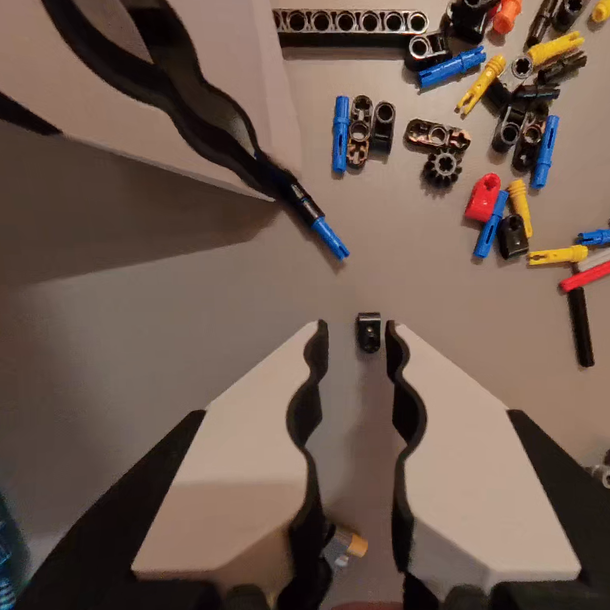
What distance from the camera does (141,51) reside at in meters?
0.154

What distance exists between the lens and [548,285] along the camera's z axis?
6.18 inches

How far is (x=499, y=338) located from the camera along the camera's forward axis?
0.158 metres

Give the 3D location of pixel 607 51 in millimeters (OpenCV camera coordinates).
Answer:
(111, -90, 156)

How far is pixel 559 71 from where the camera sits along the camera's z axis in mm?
153

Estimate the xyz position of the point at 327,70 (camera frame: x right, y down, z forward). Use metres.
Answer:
(0.011, -0.080, 0.165)

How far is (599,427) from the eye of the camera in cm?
15.4

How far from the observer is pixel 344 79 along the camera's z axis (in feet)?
0.540

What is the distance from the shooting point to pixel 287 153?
0.476 feet

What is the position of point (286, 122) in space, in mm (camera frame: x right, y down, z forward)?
(-3, -52, 138)

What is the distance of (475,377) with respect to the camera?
159mm

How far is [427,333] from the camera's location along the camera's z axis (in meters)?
0.161

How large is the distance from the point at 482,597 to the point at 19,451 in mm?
180
